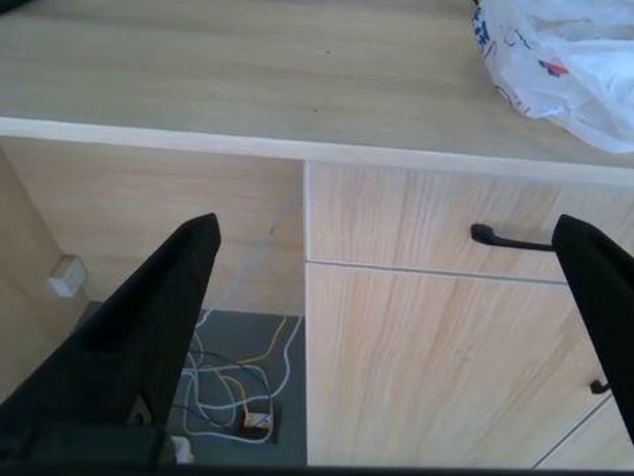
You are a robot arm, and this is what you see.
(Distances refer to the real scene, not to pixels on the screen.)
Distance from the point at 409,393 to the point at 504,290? Roughly 265mm.
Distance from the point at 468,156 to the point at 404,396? Roughly 435mm.
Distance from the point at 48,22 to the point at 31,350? Roughly 981mm.
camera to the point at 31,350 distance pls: Roughly 1229mm.
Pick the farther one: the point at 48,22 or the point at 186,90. The point at 48,22.
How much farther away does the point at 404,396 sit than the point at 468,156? Roughly 304mm.
